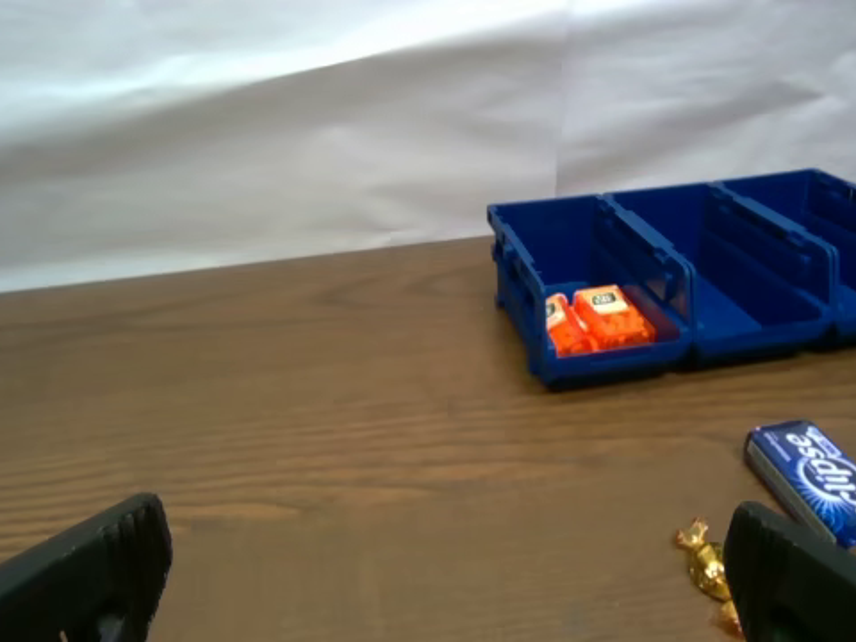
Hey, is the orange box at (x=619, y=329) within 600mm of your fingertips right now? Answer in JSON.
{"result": true}
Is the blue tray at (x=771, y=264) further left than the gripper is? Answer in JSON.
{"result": false}
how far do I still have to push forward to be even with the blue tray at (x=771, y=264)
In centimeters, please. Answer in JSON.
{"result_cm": 34.6}
